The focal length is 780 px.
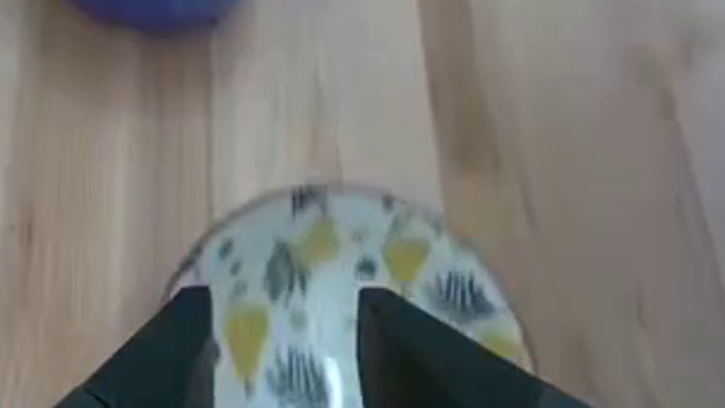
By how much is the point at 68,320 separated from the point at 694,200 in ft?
0.927

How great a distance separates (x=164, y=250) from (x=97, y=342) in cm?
4.1

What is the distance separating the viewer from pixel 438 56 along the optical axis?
0.361 meters

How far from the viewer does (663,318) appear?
0.354 m

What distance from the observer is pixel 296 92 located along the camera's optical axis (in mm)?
325

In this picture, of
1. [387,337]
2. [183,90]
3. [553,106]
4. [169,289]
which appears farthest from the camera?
[553,106]

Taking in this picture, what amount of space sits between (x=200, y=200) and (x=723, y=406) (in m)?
0.228

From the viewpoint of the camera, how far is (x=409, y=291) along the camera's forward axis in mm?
279

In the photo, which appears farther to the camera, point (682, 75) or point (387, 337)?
point (682, 75)

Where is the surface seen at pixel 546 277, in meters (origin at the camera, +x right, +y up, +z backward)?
(0.073, -0.030, -0.339)

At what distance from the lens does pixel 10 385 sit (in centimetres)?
24.1

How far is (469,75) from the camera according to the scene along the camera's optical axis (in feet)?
1.193

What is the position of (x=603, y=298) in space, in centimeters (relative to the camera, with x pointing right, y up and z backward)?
(9.7, -3.9, -34.6)

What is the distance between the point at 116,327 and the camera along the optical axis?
0.859ft

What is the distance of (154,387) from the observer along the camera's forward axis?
0.074 m

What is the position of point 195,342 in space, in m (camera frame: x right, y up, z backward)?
(-0.019, -0.015, -0.086)

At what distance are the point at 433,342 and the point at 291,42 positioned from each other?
26.0 centimetres

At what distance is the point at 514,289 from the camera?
331 mm

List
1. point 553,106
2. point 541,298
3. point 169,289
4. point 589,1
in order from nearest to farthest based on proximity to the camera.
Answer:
point 169,289, point 541,298, point 553,106, point 589,1

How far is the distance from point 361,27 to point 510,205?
10.0cm
